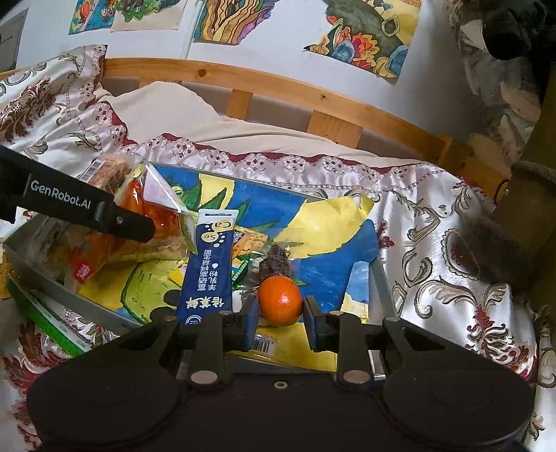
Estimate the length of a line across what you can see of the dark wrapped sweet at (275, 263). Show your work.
Real size ≈ 2.8 cm
Endpoints: (259, 265), (289, 262)
Size in the image = √((289 − 259)² + (265 − 262)²) = 30 px
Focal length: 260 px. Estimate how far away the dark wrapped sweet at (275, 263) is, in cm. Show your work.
Depth = focal length × real size ÷ size in the image = 260 × 2.8 ÷ 30 = 24.3 cm
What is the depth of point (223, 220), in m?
0.266
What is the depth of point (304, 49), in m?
0.501
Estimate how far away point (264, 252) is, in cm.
25.3
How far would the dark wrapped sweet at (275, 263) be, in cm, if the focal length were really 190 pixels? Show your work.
Depth = focal length × real size ÷ size in the image = 190 × 2.8 ÷ 30 = 17.7 cm
